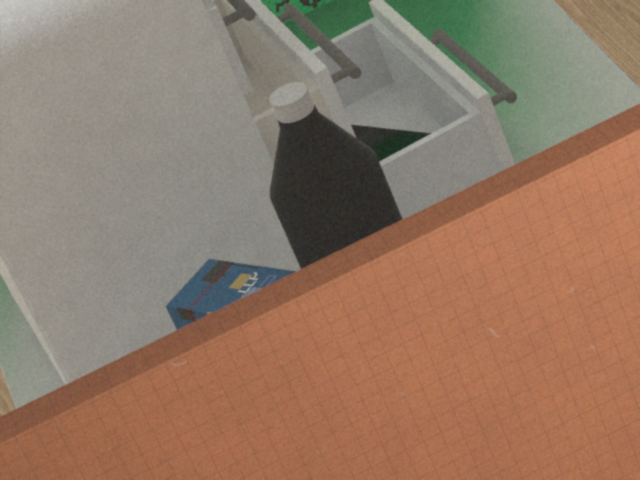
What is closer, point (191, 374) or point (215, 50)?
point (191, 374)

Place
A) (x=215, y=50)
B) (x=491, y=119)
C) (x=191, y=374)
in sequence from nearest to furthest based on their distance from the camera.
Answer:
(x=191, y=374)
(x=215, y=50)
(x=491, y=119)

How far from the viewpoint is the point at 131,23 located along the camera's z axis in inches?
79.57

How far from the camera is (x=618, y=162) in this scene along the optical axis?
1.165m

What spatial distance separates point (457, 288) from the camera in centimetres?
117.0

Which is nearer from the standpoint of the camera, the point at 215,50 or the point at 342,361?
the point at 342,361

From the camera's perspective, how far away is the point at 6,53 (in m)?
1.992

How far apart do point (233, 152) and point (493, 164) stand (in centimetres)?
25.6

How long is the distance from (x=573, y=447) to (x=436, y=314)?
11.5 cm

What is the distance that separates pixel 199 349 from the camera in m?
1.144

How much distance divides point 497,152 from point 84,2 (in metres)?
0.425

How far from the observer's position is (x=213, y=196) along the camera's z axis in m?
2.117

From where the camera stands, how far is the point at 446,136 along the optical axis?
2194mm

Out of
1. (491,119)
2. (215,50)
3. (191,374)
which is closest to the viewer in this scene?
(191,374)

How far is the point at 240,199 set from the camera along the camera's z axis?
212.8 centimetres

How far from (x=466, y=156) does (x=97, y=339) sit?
1.196 feet

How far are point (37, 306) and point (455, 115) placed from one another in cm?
42.7

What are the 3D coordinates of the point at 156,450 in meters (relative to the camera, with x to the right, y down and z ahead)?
(-0.076, 0.098, 1.162)

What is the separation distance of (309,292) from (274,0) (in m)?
1.492

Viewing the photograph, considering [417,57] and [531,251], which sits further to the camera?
[417,57]

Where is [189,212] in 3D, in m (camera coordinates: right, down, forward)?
(-0.110, -0.023, 2.115)

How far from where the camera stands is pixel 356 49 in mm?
2401

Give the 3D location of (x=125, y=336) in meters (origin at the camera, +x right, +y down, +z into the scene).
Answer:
(-0.167, 0.083, 2.143)
